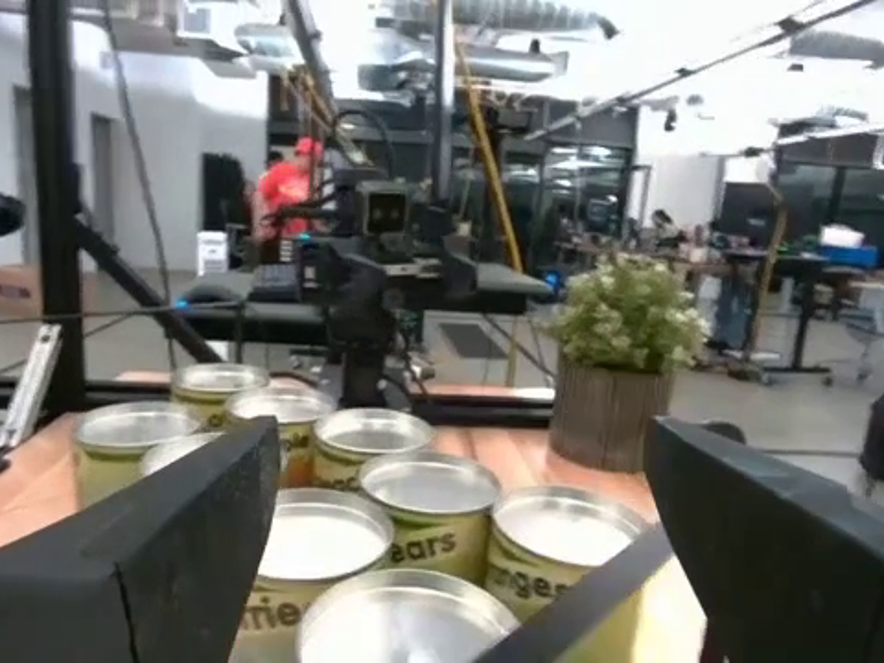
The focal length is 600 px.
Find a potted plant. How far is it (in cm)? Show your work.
Position in the image: (627, 328)
Edge pixels: (573, 461), (657, 261)
Apparent size = sqrt((657 - 573)^2 + (461 - 261)^2) = 217 px
Actual size ≈ 24.1 cm
Depth = focal length * actual size / apparent size = 600 * 24.1 / 217 = 66.6 cm
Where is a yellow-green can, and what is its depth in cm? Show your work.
Position in the image: (360, 433)
Edge pixels: (315, 450), (415, 450)
Apparent size = 415 - 315 = 100 px
Actual size ≈ 5.3 cm
Depth = focal length * actual size / apparent size = 600 * 5.3 / 100 = 31.8 cm
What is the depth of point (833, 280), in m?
4.269
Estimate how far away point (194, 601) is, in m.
0.074
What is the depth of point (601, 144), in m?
4.911
